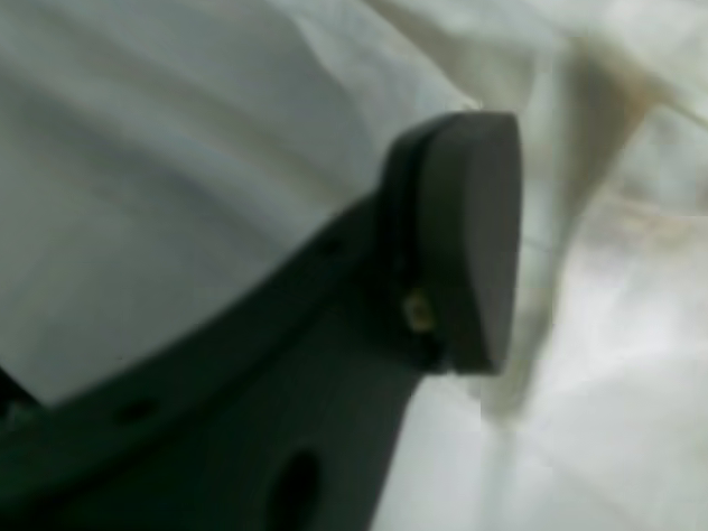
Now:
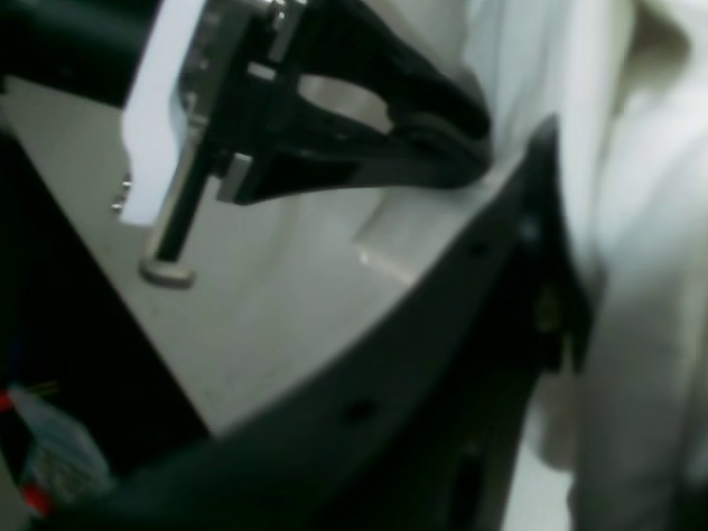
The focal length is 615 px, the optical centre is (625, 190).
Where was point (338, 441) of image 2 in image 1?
on the gripper
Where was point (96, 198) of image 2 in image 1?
out of view
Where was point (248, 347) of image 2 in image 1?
out of view
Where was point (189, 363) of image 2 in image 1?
out of view
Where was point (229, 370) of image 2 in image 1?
out of view
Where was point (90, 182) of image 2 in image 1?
out of view
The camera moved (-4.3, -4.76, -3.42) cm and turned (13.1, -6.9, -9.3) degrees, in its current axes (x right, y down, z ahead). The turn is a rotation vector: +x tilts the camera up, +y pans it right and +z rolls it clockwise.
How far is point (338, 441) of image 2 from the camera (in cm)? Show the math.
In image 1: it moves with the camera, so can't triangulate
Estimated depth ≈ 5.3 cm
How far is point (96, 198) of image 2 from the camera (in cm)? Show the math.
In image 1: out of view, so can't triangulate
Estimated depth ≈ 35.1 cm
